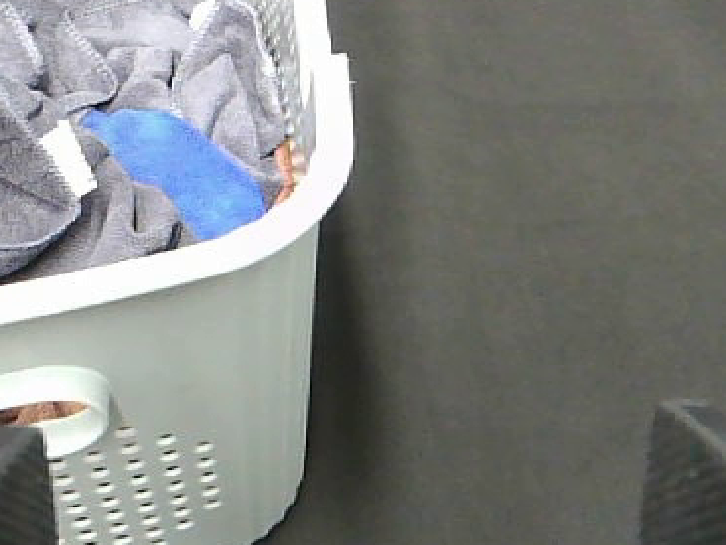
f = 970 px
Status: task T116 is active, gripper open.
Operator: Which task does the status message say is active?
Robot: The active task is T116.
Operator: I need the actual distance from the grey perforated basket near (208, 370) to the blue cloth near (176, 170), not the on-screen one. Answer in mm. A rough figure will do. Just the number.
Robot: 174
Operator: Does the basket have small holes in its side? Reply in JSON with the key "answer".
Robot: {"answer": "yes"}
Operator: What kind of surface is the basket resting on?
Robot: It is on a plain dark grey surface that looks like fabric.
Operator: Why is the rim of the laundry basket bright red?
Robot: It isn't red; the rim is white.
